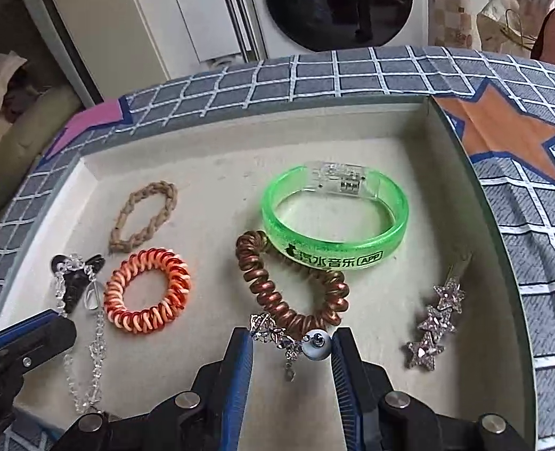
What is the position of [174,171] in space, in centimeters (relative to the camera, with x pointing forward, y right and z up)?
(24.5, -8.0, 4.3)

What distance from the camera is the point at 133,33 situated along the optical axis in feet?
2.541

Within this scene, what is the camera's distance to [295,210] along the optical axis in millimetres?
192

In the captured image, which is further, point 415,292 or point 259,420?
point 415,292

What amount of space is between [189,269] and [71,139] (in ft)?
1.095

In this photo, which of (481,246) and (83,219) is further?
(83,219)

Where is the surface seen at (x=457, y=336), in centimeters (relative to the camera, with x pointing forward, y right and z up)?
(12.4, 8.0, -4.8)

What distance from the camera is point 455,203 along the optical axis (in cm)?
15.9

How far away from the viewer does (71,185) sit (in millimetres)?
244

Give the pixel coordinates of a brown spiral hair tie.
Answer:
(293,292)

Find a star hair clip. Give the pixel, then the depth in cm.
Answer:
(434, 327), 12.5 cm

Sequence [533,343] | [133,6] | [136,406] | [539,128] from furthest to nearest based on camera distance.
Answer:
[133,6] → [539,128] → [136,406] → [533,343]

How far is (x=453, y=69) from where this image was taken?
276 mm

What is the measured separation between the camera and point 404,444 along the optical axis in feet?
0.180

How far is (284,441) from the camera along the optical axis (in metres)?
0.114

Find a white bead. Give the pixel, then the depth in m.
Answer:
(319, 345), 0.118 m

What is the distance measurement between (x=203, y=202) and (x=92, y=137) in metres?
0.247

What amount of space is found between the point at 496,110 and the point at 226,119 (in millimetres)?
227

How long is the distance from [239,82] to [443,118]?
0.228 metres

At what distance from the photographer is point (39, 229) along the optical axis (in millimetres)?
206

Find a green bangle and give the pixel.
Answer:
[333,217]
